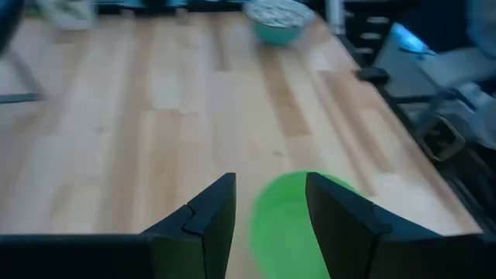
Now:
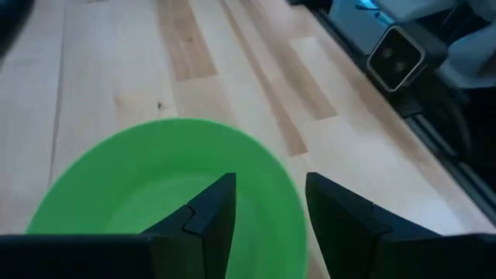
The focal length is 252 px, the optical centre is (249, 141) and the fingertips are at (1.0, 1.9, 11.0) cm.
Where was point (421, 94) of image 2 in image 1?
[459, 165]
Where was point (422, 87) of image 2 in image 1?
[460, 161]
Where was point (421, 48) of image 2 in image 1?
[460, 135]
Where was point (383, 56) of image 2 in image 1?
[432, 135]
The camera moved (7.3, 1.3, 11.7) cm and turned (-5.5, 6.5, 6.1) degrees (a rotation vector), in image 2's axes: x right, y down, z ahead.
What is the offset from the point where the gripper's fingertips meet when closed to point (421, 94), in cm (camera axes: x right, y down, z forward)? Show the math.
In image 1: (459, 165)
Lens distortion: small
Corrected for the turn = (459, 165) rotated by (5.5, -6.5, -6.1) degrees = (415, 121)
Disparity in y = 121 − 94 = 27 px
Pixels from centre = 121 − 141 = -20 px
Depth = (focal length × move down − pixels from centre × move ahead) ÷ disparity = (252 × 1.3 − (-20) × 11.7) ÷ 27 = (327.6 − (-234)) ÷ 27 = 561.6 ÷ 27 = 20.8 cm
Right of the camera ≈ 14.3 cm
Down from the camera ≈ -4.0 cm
Offset = (right, down, depth) − fingertips = (14.3, -4.0, 20.8) − (1.0, 1.9, 11.0) = (13.3, -5.9, 9.8) cm
If I closed now, would that point be between the fingertips? no
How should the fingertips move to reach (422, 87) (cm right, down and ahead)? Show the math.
In image 1: (460, 161)
Lens distortion: small
Corrected for the turn = (460, 161) rotated by (5.5, -6.5, -6.1) degrees = (415, 117)
Disparity in y = 117 − 87 = 30 px
Pixels from centre = 117 − 141 = -24 px
Depth = (focal length × move down − pixels from centre × move ahead) ÷ disparity = (252 × 1.3 − (-24) × 11.7) ÷ 30 = (327.6 − (-280.8)) ÷ 30 = 608.4 ÷ 30 = 20.3 cm
Right of the camera ≈ 14.1 cm
Down from the camera ≈ -4.4 cm
Offset = (right, down, depth) − fingertips = (14.1, -4.4, 20.3) − (1.0, 1.9, 11.0) = (13.1, -6.3, 9.3) cm
If I closed now, would that point be between the fingertips? no
